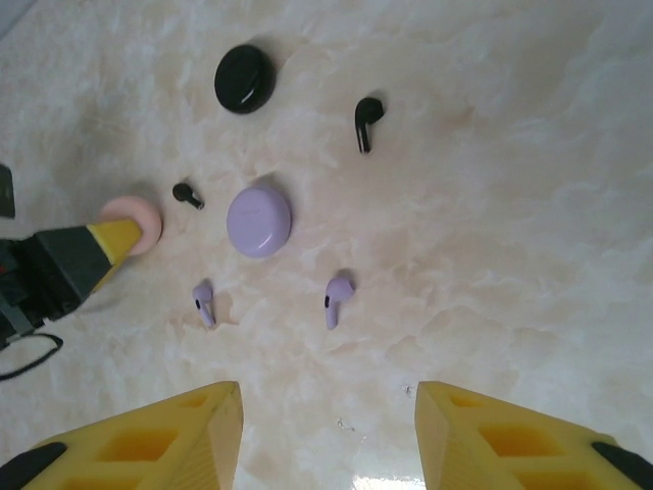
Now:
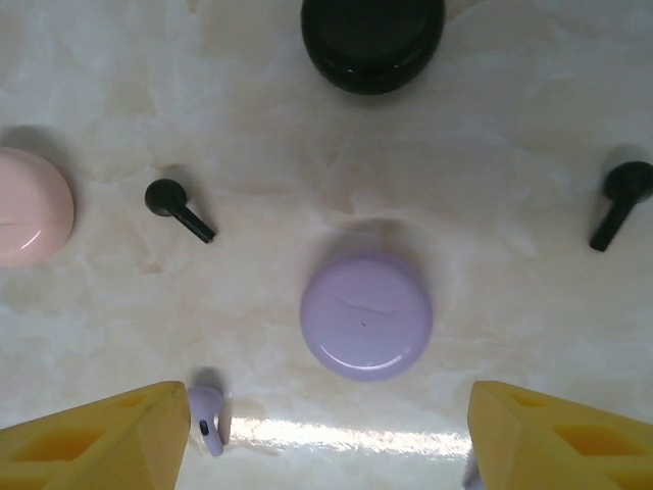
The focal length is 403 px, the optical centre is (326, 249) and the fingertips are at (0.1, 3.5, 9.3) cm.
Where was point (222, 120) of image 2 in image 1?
[203, 149]
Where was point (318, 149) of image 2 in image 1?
[239, 148]
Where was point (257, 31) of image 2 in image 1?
[212, 103]
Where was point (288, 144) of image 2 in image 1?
[228, 150]
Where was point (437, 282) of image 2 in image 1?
[297, 198]
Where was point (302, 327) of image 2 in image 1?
[228, 233]
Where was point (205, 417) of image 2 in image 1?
[198, 297]
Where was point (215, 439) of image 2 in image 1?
[207, 315]
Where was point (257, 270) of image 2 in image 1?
[221, 217]
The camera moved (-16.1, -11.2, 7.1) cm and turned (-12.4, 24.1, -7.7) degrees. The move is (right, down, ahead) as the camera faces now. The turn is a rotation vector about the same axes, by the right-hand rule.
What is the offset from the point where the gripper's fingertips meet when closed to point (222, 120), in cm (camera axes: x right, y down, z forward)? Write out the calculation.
Match in image 1: (203, 149)
Lens distortion: small
Corrected for the turn = (203, 149) rotated by (12.4, -24.1, 7.7) degrees = (-23, -32)
Disparity in x = -23 - 222 = -245 px
Pixels from centre = -23 - 326 = -349 px
Depth = (focal length * move right - pixels from centre * move ahead) / disparity = (403 * (-16.1) - (-349) * 7.1) / (-245) = (-6488.3 - (-2477.9)) / (-245) = -4010.4 / (-245) = 16.4 cm
Right of the camera = (x - centre x) * depth / focal length = (222 - 326) * 16.4 / 403 = -4.2 cm
Down from the camera = (y - centre y) * depth / focal length = (120 - 249) * 16.4 / 403 = -5.2 cm
From the fingertips = (right, down, depth) - fingertips = (-4.2, -5.2, 16.4) - (0.1, 3.5, 9.3) = (-4.3, -8.7, 7.1) cm
Between the fingers? no
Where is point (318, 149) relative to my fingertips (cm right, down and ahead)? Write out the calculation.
Match in image 1: (239, 148)
Lens distortion: small
Corrected for the turn = (239, 148) rotated by (12.4, -24.1, 7.7) degrees = (37, -16)
Disparity in x = 37 - 318 = -281 px
Pixels from centre = 37 - 326 = -289 px
Depth = (focal length * move right - pixels from centre * move ahead) / disparity = (403 * (-16.1) - (-289) * 7.1) / (-281) = (-6488.3 - (-2051.9)) / (-281) = -4436.4 / (-281) = 15.8 cm
Right of the camera = (x - centre x) * depth / focal length = (318 - 326) * 15.8 / 403 = -0.3 cm
Down from the camera = (y - centre y) * depth / focal length = (149 - 249) * 15.8 / 403 = -3.9 cm
From the fingertips = (right, down, depth) - fingertips = (-0.3, -3.9, 15.8) - (0.1, 3.5, 9.3) = (-0.4, -7.4, 6.5) cm
Between the fingers? no
